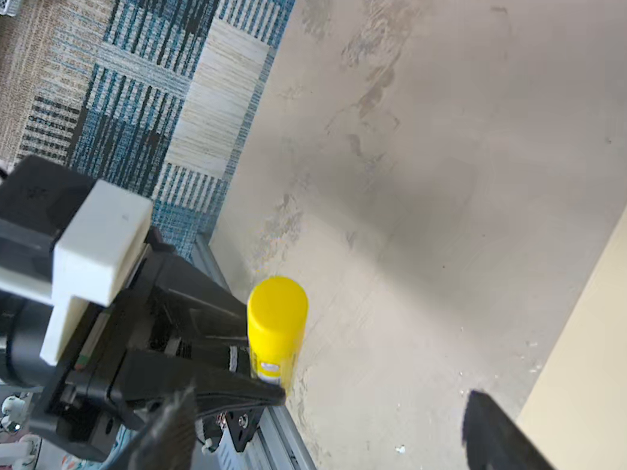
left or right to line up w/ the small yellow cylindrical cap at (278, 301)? left
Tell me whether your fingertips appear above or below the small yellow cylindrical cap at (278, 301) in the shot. below
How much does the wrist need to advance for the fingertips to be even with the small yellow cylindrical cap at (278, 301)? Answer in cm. 6.9 cm
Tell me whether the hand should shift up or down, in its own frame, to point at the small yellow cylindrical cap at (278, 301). down
